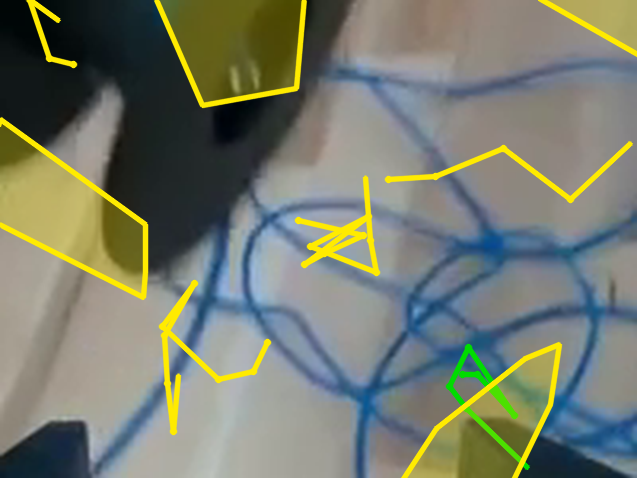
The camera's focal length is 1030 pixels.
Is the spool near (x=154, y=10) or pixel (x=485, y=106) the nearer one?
spool near (x=154, y=10)
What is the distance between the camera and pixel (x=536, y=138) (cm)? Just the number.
36.0
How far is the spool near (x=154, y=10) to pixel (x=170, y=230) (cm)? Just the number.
3.0
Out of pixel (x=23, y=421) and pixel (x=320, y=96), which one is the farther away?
pixel (x=320, y=96)
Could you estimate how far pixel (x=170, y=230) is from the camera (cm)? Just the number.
13.8
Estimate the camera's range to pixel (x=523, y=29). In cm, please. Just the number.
39.1
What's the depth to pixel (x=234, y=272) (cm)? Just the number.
35.7
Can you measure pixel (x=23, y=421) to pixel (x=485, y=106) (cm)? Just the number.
19.4
